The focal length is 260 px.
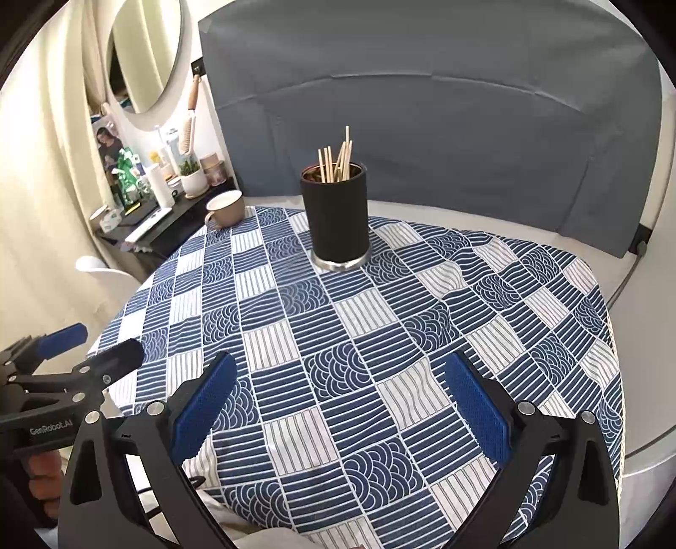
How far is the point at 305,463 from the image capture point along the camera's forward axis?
9.31 inches

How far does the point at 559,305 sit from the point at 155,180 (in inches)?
40.66

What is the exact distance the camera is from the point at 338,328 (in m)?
0.372

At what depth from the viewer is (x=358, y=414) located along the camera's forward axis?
10.84 inches

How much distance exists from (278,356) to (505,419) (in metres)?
0.323

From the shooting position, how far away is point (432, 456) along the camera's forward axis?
0.737 feet

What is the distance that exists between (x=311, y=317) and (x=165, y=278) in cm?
38.3

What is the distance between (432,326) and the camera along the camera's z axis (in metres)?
0.348

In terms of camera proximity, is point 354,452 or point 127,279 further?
point 127,279

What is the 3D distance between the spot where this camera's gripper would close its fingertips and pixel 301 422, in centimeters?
19.9

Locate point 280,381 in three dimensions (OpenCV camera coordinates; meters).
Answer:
(-0.074, 0.132, 0.317)

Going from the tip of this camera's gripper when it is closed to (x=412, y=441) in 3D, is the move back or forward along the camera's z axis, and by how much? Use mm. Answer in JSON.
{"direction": "forward", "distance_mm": 113}

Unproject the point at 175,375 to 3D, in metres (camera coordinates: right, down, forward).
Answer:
(-0.254, 0.149, 0.330)

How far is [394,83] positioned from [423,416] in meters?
0.567

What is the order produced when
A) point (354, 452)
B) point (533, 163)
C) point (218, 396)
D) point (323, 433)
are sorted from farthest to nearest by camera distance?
1. point (533, 163)
2. point (323, 433)
3. point (354, 452)
4. point (218, 396)

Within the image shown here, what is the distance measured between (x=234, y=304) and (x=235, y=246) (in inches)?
7.37

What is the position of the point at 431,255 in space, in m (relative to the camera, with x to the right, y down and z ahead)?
(0.175, -0.046, 0.464)

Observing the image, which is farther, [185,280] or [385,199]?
[385,199]

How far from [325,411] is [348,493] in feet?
0.343

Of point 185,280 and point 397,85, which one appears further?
point 185,280

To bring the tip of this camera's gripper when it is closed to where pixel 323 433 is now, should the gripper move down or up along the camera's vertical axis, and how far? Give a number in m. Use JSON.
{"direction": "down", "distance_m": 0.139}

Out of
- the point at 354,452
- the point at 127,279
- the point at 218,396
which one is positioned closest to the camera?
the point at 218,396

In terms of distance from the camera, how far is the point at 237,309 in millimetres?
421

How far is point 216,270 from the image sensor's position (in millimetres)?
506

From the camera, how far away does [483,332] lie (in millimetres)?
331

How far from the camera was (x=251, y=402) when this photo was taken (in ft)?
0.976

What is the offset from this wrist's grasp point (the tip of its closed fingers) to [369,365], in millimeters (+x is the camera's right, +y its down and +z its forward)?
(41, 74, 192)
